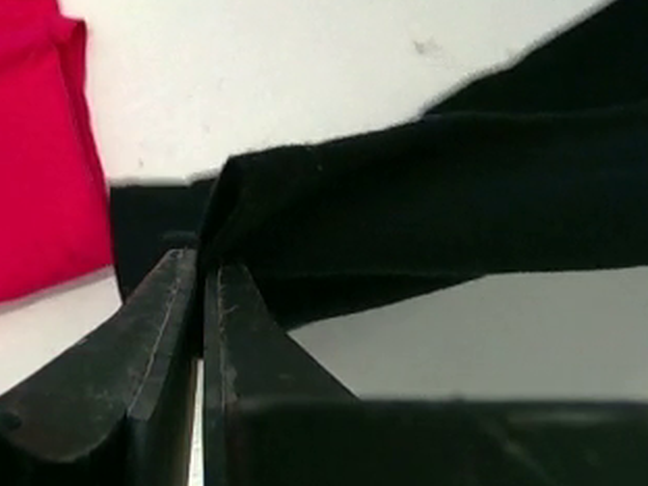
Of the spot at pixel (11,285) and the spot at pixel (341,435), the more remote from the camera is the spot at pixel (11,285).
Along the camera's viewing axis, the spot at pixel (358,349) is 51 cm out.
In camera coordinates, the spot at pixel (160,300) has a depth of 11 cm.
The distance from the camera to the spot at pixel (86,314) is 52 cm.
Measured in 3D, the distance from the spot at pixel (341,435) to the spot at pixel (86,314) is 51 cm.
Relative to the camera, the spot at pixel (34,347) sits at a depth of 51 cm.
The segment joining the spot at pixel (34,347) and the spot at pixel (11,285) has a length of 4 cm.
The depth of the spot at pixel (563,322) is 52 cm.
